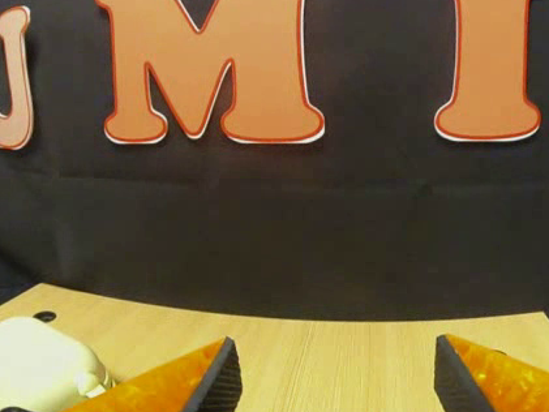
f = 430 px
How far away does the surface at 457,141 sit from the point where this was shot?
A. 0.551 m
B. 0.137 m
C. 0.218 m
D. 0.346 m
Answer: A. 0.551 m
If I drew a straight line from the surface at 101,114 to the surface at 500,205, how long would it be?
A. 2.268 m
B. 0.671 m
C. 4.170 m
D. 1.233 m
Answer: B. 0.671 m
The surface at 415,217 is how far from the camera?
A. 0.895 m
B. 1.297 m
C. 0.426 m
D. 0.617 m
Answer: D. 0.617 m
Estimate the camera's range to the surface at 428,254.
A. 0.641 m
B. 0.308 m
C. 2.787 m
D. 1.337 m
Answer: A. 0.641 m
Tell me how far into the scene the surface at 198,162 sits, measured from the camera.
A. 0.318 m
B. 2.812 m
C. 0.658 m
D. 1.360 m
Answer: C. 0.658 m
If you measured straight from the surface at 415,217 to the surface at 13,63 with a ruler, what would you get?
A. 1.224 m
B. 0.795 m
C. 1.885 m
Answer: B. 0.795 m
